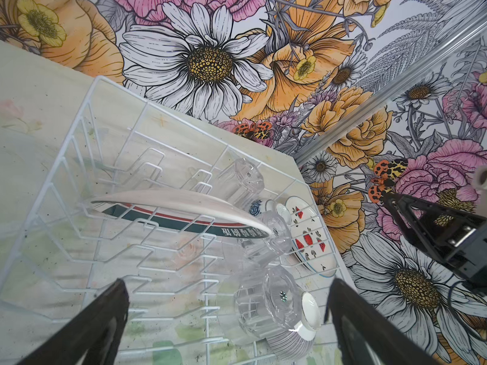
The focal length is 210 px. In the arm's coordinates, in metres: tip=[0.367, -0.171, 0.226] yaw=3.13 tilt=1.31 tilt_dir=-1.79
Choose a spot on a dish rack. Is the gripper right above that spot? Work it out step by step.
Dish rack: at (130, 146)
Where the gripper would land: (102, 350)
Offset right in the picture ≈ -0.060 m, after correcting for the viewing angle (in raw pixels, the point is right of the landing spot)
Offset up in the picture ≈ 0.263 m
Picture right, in the arm's axes = (cos(yaw), sin(yaw)) = (cos(3.13), sin(3.13)) = (-1.000, 0.012)
Picture up, in the arm's axes = (-sin(yaw), cos(yaw)) = (-0.012, -1.000)
Move = offset right × picture right + offset up × picture up = -0.060 × (-1.000, 0.012) + 0.263 × (-0.012, -1.000) = (0.057, -0.264) m
Target = tip + move = (0.367, -0.171) + (0.057, -0.264) = (0.424, -0.435) m
Length of the move = √(0.057² + (-0.264)²) = 0.270 m
Lined up (within 0.02 m)? 0.270 ≥ 0.02, so no
